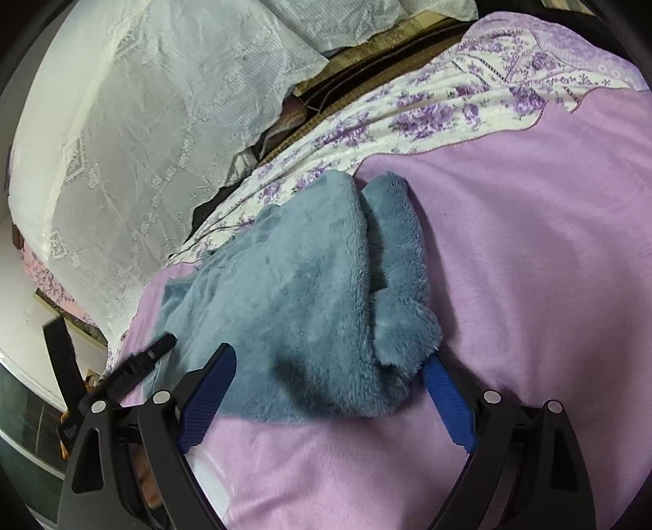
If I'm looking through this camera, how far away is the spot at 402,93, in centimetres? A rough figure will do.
24
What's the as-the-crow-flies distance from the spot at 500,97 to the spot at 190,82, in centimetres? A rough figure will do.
62
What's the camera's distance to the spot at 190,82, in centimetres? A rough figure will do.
39
